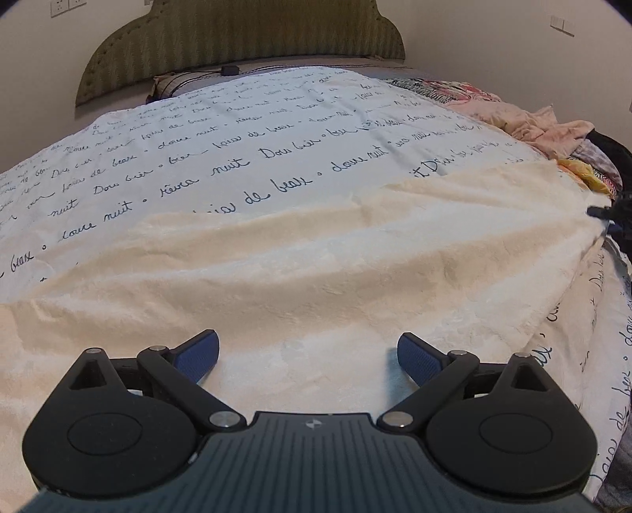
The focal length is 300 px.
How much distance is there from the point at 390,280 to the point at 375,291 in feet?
0.05

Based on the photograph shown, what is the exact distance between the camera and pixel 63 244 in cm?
20.6

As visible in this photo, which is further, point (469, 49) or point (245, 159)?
point (469, 49)

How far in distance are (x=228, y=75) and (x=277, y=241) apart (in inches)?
40.08

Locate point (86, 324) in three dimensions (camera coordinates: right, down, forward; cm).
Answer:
(-13.8, 3.7, 13.8)

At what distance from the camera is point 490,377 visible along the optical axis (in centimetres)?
8.2

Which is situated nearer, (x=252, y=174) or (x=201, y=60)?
(x=252, y=174)

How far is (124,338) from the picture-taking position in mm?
139

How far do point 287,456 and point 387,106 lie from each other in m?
0.57

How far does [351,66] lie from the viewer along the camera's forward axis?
3.909ft

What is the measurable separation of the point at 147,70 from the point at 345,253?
133.0cm

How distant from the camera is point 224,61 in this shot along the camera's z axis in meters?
1.12

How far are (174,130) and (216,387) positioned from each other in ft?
1.30

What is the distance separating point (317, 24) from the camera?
124.5 cm

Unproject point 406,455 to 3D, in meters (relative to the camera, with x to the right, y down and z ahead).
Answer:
(0.019, 0.039, 0.049)

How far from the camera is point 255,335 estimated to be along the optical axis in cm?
15.1

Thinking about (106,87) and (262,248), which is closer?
(262,248)

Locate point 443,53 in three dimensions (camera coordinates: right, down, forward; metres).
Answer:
(0.951, -1.539, 1.558)

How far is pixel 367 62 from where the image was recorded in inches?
56.09

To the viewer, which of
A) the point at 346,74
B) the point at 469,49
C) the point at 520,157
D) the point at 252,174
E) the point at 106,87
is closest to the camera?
the point at 252,174

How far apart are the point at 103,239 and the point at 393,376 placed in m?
0.25

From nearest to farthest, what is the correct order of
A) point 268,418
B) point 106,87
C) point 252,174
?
point 268,418 → point 252,174 → point 106,87

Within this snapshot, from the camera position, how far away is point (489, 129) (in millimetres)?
510
